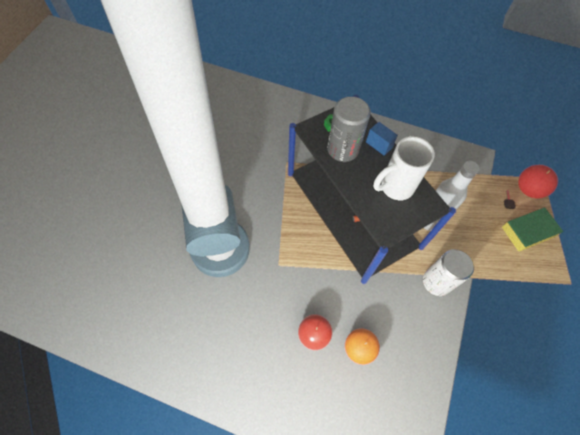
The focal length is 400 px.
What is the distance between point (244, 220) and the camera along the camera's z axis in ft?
3.153

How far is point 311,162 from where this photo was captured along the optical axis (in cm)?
102.6

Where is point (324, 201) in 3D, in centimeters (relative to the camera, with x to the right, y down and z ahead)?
(8.6, -3.9, 97.6)

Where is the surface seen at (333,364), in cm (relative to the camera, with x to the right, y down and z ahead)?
(8.9, 30.4, 82.0)

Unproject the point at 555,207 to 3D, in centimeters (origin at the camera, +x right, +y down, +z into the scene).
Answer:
(128.9, -4.6, 192.5)

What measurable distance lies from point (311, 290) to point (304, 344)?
0.430 ft

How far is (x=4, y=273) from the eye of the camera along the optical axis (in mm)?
889

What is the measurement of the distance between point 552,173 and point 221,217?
0.793 meters

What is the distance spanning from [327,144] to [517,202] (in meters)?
0.536

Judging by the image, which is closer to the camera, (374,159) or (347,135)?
(347,135)

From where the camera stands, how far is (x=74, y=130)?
106.7 centimetres

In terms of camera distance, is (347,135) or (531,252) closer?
(347,135)

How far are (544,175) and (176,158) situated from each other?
864 mm

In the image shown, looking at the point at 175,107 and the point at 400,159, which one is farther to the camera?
the point at 400,159

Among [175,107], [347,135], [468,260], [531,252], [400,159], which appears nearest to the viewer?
[175,107]

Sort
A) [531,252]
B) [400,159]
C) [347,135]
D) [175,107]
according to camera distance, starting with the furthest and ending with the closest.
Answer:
[531,252]
[347,135]
[400,159]
[175,107]

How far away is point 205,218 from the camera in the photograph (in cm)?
69.1

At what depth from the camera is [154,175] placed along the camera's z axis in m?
1.012

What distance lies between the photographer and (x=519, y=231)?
0.927m

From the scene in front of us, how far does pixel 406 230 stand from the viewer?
0.745 m

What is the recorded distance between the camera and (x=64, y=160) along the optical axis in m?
1.025

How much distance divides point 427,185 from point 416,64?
1.812 metres

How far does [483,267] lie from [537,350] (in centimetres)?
100.2
